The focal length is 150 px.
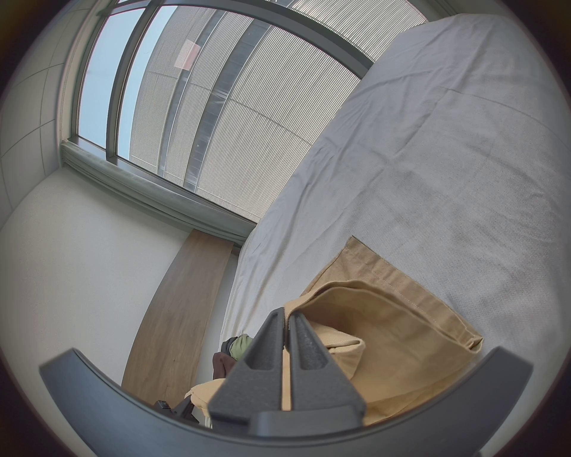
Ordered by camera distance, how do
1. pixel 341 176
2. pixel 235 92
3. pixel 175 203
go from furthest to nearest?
pixel 175 203 > pixel 235 92 > pixel 341 176

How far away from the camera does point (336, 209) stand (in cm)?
35.1

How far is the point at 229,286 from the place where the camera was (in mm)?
1088

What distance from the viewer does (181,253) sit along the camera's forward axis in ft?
3.419

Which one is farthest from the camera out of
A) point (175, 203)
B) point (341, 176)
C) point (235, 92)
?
point (175, 203)

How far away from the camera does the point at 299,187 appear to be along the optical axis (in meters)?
0.676

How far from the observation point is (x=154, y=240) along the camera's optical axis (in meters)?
1.030

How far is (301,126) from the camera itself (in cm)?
87.7

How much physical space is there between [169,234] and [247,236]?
0.700m

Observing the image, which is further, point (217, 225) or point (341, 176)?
point (217, 225)

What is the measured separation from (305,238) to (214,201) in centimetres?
103.9

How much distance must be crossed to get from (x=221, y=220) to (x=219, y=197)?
190 mm

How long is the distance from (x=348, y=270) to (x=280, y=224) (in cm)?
46.2

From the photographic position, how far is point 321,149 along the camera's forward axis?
0.641 meters

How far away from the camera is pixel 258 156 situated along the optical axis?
100.2cm

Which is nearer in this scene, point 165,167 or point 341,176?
point 341,176

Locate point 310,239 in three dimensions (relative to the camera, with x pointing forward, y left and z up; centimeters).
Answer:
(39.8, -6.8, -2.8)

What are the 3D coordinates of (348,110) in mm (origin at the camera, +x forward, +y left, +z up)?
(551, -280, 521)

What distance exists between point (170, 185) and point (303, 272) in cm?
133.7

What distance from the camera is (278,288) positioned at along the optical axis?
17.17 inches

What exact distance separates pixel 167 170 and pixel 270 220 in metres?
1.028

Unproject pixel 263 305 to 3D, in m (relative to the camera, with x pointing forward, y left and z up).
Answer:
(0.473, 0.070, -0.253)

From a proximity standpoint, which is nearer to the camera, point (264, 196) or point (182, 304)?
point (182, 304)
